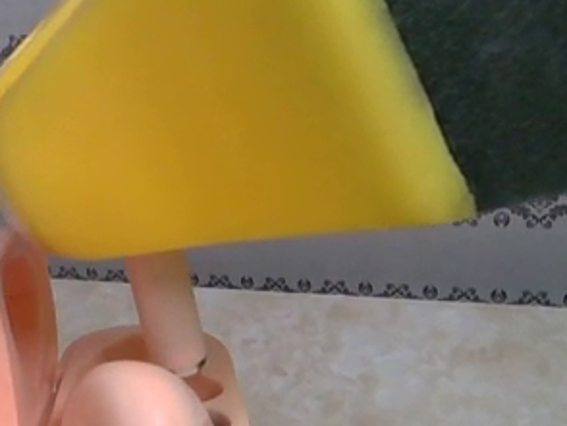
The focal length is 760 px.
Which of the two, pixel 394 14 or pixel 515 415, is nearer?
pixel 394 14

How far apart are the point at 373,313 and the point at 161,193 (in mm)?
613

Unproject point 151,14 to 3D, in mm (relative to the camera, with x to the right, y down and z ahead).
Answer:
(-10, -16, 59)

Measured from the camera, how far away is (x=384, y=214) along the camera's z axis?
63mm

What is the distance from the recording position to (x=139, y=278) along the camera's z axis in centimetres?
7.8

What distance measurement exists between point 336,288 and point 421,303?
0.389 feet

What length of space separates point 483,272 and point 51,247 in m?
0.696

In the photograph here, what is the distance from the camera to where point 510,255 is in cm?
72.1

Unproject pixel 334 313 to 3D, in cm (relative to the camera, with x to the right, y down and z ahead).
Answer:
(4.1, 8.5, 67.0)

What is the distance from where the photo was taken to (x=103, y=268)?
2.620ft

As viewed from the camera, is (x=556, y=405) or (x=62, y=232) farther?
(x=556, y=405)

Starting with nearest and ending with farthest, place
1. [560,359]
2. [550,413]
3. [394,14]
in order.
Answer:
[394,14] → [550,413] → [560,359]

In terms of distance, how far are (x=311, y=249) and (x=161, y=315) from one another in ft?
2.242

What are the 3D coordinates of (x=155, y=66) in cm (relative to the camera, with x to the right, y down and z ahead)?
(-1.0, -1.2, 6.0)

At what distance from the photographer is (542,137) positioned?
6.5cm

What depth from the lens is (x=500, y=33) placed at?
6.1 cm

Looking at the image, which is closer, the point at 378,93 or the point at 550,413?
the point at 378,93

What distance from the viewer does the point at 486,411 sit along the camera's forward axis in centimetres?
55.0

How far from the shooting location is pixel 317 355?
61.9 centimetres

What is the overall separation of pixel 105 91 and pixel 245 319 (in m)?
0.618

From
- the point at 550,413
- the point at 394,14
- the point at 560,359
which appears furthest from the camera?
the point at 560,359

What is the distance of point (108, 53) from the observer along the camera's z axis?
0.199ft
